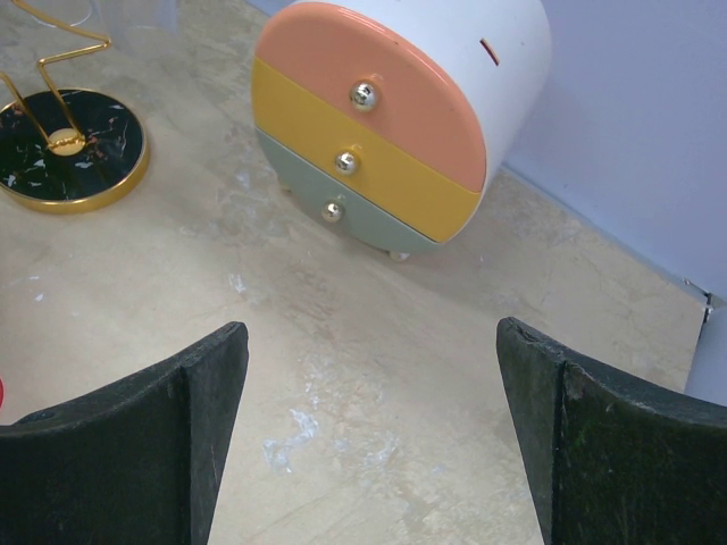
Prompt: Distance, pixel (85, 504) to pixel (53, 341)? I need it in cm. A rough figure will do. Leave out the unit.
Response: 42

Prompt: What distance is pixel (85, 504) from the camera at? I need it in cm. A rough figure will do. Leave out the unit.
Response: 7

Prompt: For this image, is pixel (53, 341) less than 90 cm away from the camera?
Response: Yes

